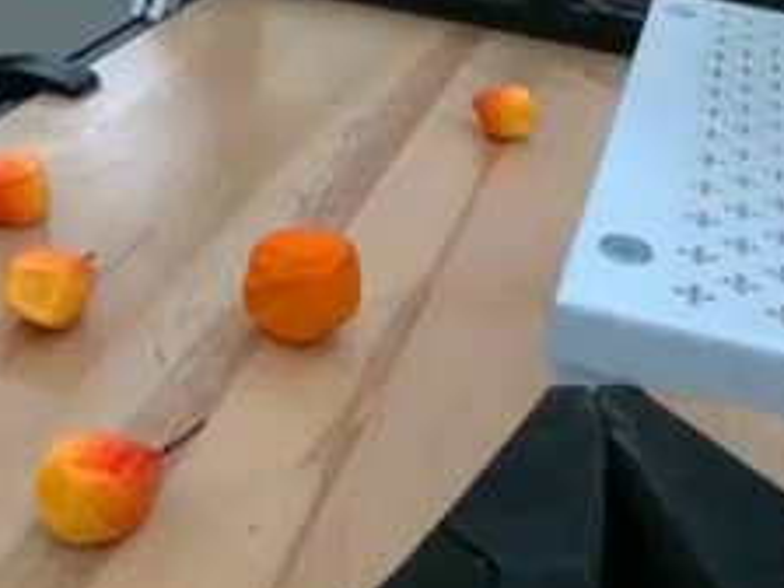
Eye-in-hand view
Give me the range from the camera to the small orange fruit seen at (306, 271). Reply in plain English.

Looks like 15.5 in.

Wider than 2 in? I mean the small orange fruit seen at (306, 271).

no

